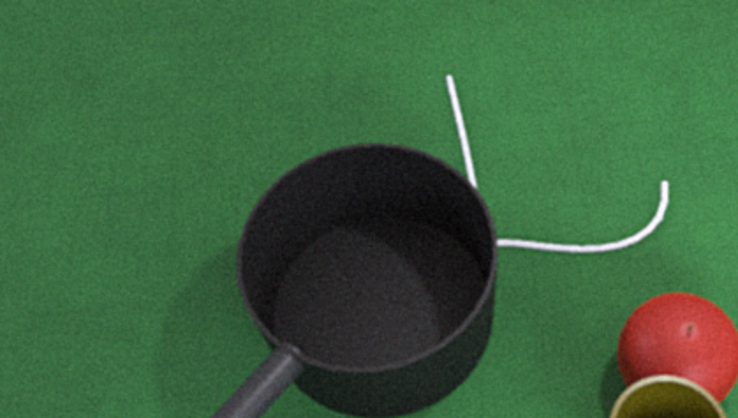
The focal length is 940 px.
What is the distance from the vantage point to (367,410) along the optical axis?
2.092 feet

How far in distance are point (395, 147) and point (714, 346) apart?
0.832 feet

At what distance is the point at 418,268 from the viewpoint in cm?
70.8

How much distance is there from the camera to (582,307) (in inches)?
26.75

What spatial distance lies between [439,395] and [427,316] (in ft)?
0.213

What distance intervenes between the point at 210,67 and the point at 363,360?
309 millimetres

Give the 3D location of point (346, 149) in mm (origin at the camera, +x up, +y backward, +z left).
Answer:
(41, -660, 15)

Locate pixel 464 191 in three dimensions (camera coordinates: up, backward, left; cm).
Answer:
(1.2, -64.6, -6.6)

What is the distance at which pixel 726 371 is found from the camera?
0.576m

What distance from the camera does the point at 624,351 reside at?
23.77 inches

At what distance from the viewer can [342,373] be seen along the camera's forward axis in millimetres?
578

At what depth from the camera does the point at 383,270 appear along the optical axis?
27.96 inches

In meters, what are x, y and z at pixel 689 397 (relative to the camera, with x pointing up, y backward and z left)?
(-0.112, -0.531, -0.189)

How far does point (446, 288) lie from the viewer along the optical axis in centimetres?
69.6

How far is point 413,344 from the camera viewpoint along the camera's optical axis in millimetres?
676
